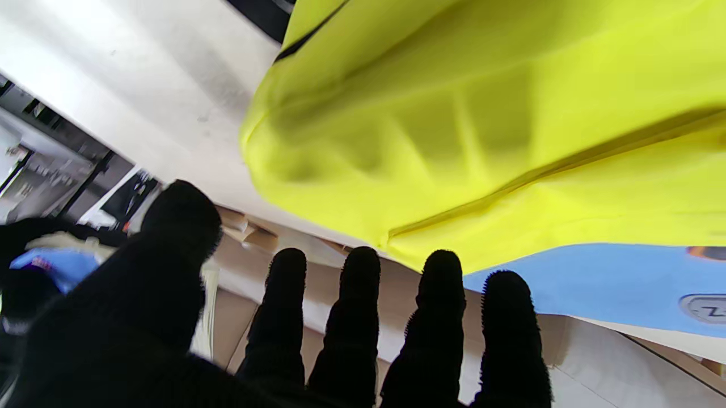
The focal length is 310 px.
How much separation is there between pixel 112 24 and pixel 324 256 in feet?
1.754

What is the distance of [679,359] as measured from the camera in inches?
16.39

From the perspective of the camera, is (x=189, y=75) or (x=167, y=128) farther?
(x=167, y=128)

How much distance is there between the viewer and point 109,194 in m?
1.230

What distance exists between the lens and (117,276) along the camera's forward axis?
6.0 cm

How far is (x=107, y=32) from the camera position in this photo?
12.07 inches

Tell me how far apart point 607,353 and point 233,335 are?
70.6 centimetres

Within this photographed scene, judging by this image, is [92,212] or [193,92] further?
[92,212]

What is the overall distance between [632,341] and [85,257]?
27.75 inches

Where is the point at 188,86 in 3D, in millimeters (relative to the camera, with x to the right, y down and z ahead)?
(-176, -137, 341)

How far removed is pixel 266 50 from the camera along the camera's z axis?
0.239m

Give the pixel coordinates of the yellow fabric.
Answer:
(488, 124)

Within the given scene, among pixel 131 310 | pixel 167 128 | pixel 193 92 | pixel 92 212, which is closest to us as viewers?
pixel 131 310

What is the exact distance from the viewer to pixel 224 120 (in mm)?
381

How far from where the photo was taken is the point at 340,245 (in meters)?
0.704

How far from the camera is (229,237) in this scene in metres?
0.917

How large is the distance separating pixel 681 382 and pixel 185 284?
0.629 metres

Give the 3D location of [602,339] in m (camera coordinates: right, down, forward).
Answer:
(0.375, 0.190, 0.450)
